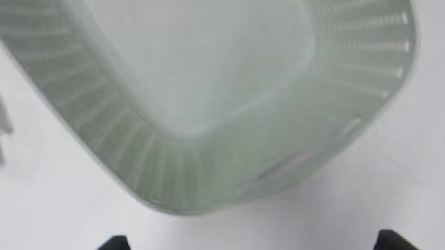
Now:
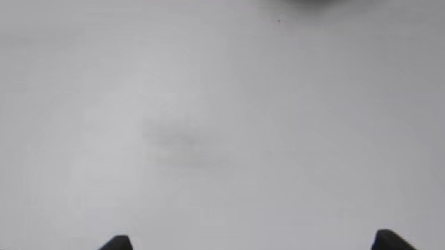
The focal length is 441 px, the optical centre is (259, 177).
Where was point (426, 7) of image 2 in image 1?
[337, 159]
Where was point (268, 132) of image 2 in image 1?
out of view
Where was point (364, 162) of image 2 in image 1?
out of view
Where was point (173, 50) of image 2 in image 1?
out of view
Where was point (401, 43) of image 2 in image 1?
[310, 203]
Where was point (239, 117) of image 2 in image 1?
out of view
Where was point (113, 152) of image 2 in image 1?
out of view
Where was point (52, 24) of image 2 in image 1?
out of view
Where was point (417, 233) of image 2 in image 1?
out of view
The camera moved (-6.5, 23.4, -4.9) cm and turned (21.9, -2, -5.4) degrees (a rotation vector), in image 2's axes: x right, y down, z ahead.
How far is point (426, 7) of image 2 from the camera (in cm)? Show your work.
Same point in image 1: (337, 159)
Lens distortion: small
Corrected for the turn = (337, 159) rotated by (-21.9, 2, 5.4) degrees = (352, 343)
Shift in y = 343 - 7 = 336 px
Pixels from centre = 343 - 177 = 166 px
Depth = (focal length × move down - pixels from centre × move ahead) / shift = (441 × 23.4 - 166 × (-4.9)) / 336 = (10319.4 - (-813.4)) / 336 = 11132.8 / 336 = 33.1 cm
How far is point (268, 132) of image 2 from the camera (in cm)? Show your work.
Same point in image 1: out of view, so can't triangulate
Depth by eye ≈ 30.6 cm
